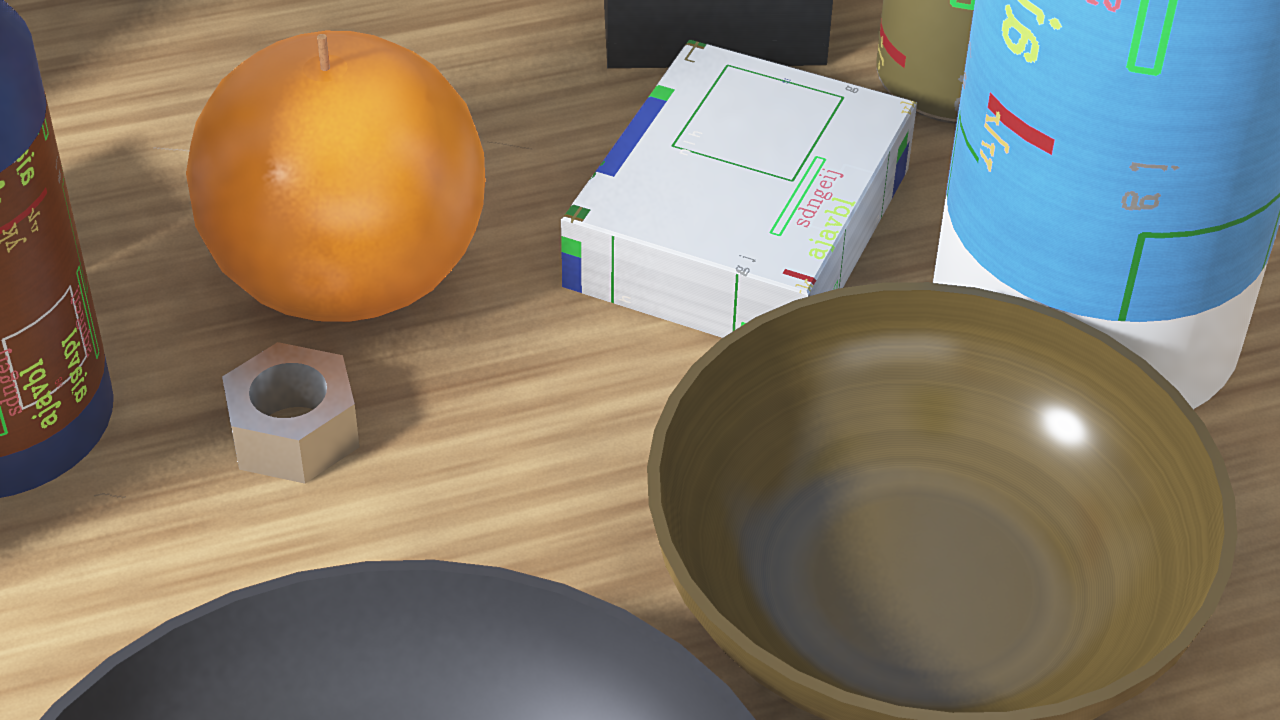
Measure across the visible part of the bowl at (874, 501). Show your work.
Physical size: about 13.9 cm
Endpoints: (648, 501), (1234, 501)
Apparent size = 1234 - 648 = 586 px
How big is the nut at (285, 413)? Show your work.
Physical size: about 3.2 cm
Endpoints: (231, 423), (353, 401)
Apparent size = sqrt((353 - 231)^2 + (423 - 401)^2) = 124 px
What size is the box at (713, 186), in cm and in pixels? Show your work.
Physical size: about 8.0 cm
Endpoints: (608, 153), (870, 236)
Apparent size = sqrt((870 - 608)^2 + (236 - 153)^2) = 275 px
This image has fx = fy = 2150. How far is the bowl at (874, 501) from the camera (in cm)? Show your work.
Distance from the camera = focal length * physical size / apparent size = 2150 * 13.9 / 586 = 51.0 cm
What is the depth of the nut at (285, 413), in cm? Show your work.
Distance from the camera = focal length * physical size / apparent size = 2150 * 3.2 / 124 = 55.5 cm
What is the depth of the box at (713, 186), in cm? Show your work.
Distance from the camera = focal length * physical size / apparent size = 2150 * 8.0 / 275 = 62.5 cm
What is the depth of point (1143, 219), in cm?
52.9
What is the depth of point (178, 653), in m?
0.48
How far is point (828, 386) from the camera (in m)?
0.56
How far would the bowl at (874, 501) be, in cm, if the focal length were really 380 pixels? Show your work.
Distance from the camera = focal length * physical size / apparent size = 380 * 13.9 / 586 = 9.0 cm
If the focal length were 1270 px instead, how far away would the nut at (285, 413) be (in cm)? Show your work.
Distance from the camera = focal length * physical size / apparent size = 1270 * 3.2 / 124 = 32.8 cm
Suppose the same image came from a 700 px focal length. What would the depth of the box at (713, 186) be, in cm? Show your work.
Distance from the camera = focal length * physical size / apparent size = 700 * 8.0 / 275 = 20.4 cm
